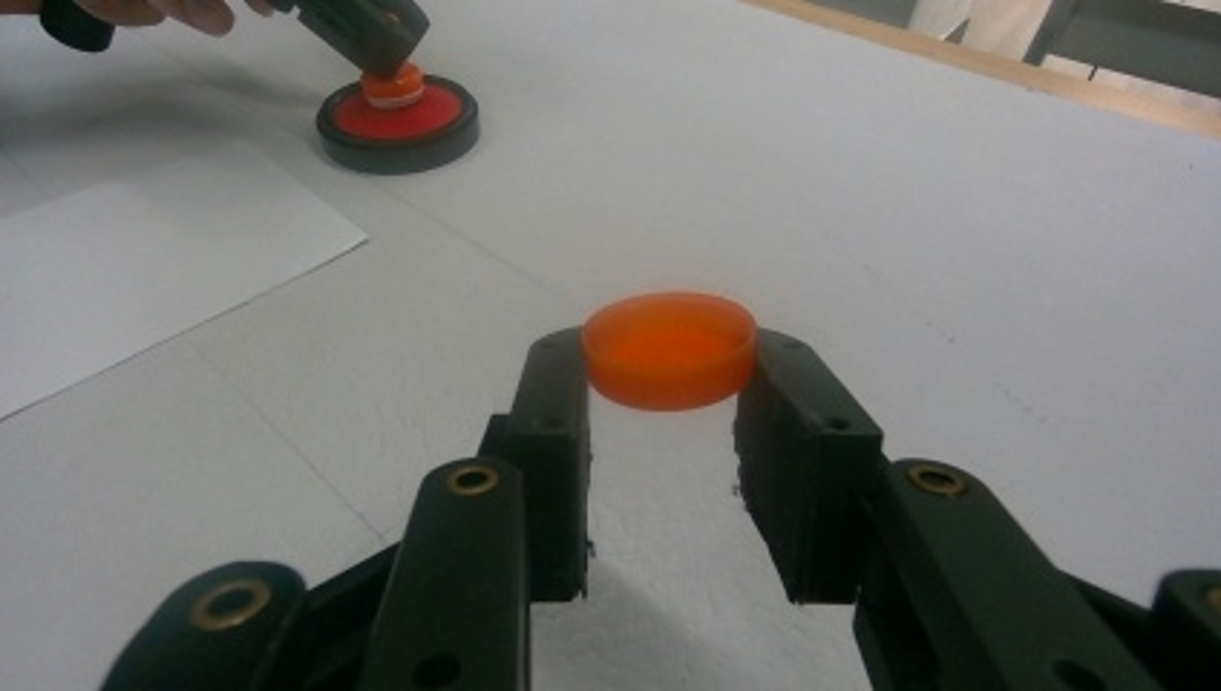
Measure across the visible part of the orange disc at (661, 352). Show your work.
Physical span ~ 2.5 cm
Opposite edges: (586, 352), (753, 352)
Apparent span = 753 - 586 = 167 px
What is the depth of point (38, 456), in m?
0.16
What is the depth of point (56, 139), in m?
0.27
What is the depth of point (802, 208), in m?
0.25
